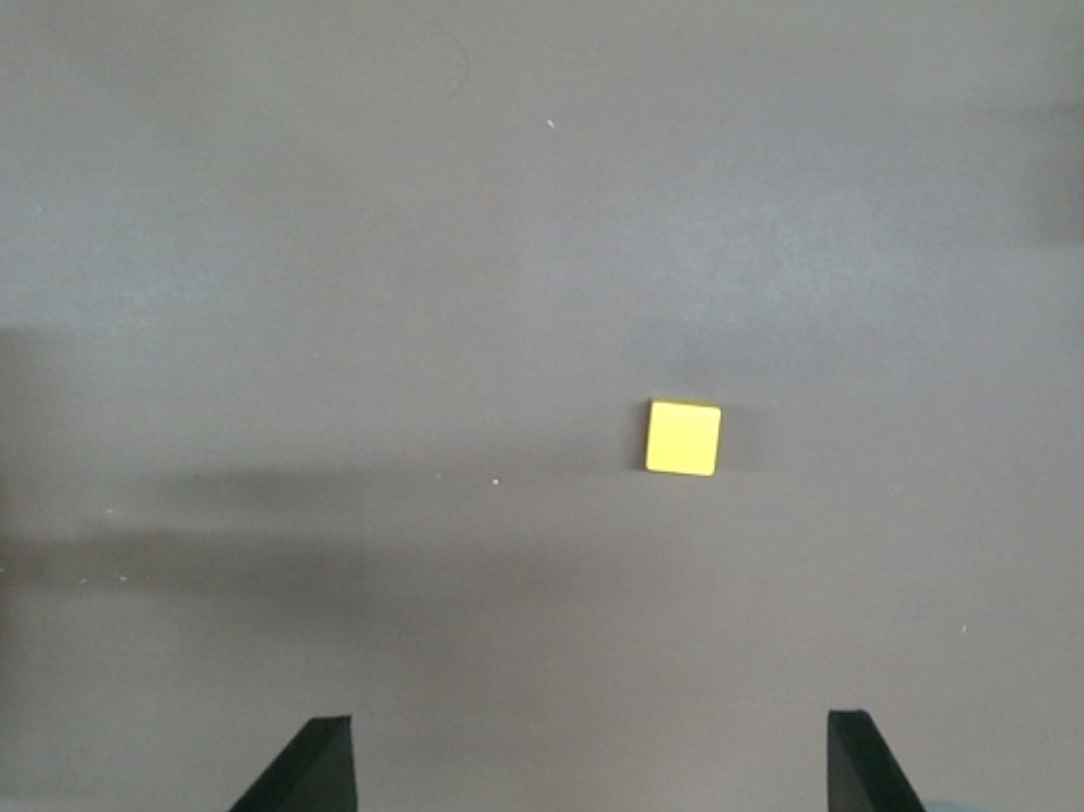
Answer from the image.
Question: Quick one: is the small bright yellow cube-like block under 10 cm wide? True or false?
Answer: True

